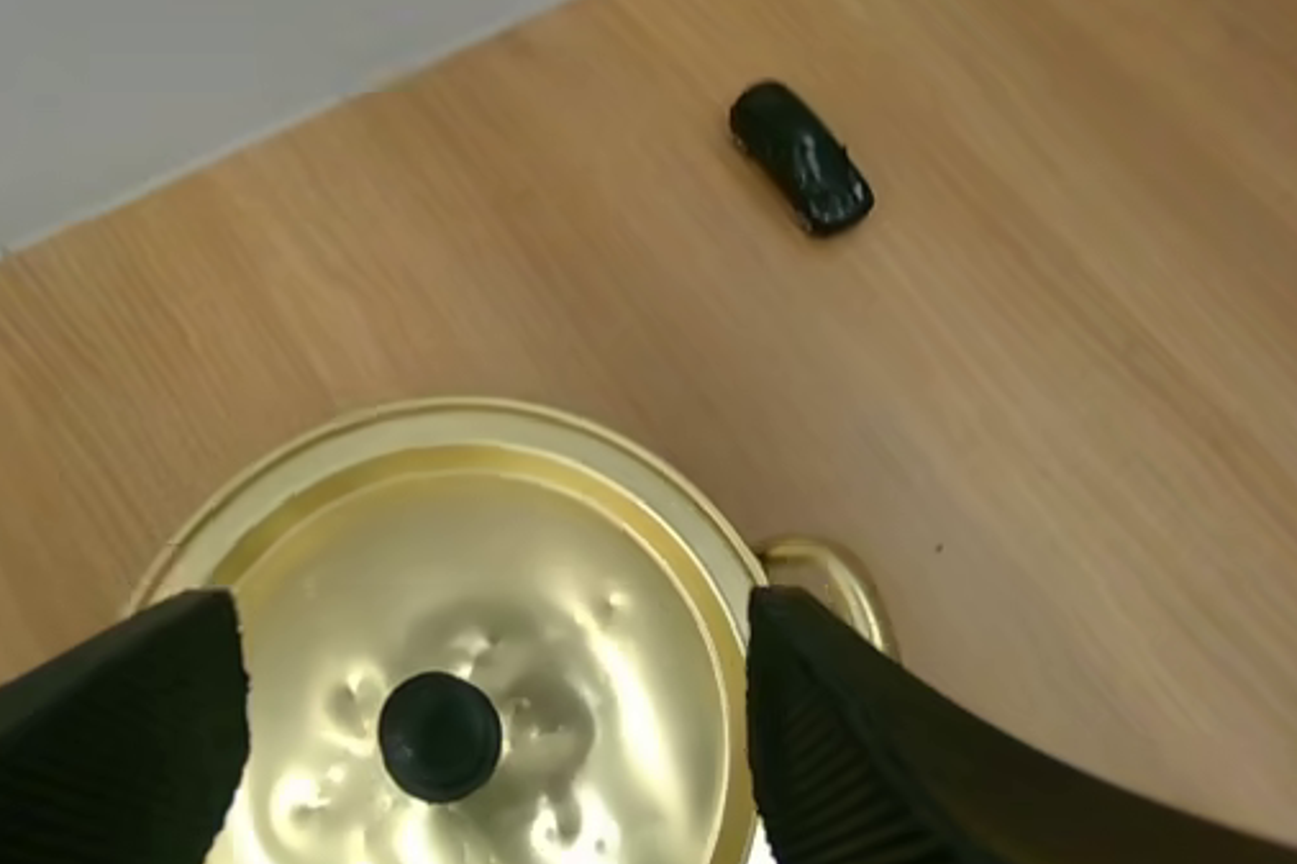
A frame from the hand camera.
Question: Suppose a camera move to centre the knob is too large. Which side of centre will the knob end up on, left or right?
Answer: right

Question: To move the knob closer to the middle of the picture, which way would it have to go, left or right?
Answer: right

